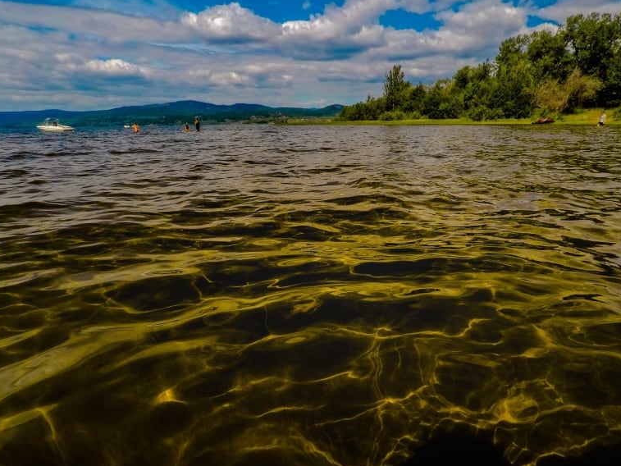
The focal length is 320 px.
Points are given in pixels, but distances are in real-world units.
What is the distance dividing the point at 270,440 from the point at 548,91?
8143 centimetres

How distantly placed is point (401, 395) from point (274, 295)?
184 cm

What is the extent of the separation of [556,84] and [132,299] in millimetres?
84755

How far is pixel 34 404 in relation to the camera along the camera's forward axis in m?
2.31

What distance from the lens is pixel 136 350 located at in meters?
2.86

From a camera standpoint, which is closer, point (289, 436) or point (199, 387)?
point (289, 436)

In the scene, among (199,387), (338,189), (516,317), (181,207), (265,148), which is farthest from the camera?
(265,148)

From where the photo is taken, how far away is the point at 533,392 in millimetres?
2368

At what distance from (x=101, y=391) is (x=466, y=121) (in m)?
88.2

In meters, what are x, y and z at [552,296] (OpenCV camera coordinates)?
(2.74, 0.72, 3.57)

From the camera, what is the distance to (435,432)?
6.93 ft

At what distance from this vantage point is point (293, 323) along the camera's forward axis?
3.21 m

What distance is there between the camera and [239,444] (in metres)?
2.03

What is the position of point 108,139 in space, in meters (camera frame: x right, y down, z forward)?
(-24.94, -11.64, 39.25)

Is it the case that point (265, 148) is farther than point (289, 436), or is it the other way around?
point (265, 148)

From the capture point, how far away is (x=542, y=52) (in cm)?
7295

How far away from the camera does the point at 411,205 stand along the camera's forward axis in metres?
7.61

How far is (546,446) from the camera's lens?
201cm

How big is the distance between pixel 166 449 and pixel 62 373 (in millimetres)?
1260

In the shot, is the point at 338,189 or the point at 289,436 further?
the point at 338,189

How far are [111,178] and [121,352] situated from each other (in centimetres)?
1086

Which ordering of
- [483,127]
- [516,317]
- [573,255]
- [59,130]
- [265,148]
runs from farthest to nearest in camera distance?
[59,130] > [483,127] > [265,148] > [573,255] > [516,317]

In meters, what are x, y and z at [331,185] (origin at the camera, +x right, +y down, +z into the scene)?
(0.70, -1.57, 10.27)
